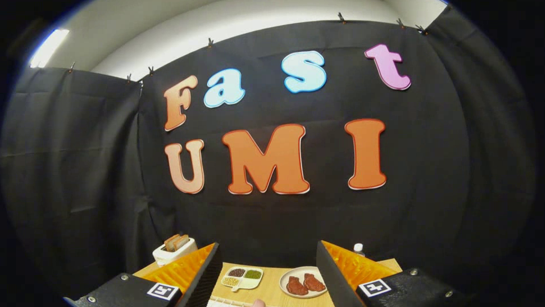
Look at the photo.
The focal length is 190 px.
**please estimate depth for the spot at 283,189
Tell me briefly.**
Depth: 0.711 meters.

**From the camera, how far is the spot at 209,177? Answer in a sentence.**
Its depth is about 0.813 meters.

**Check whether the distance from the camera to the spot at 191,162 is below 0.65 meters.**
nope

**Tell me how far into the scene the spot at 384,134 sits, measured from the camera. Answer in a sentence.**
It's 0.603 meters away.

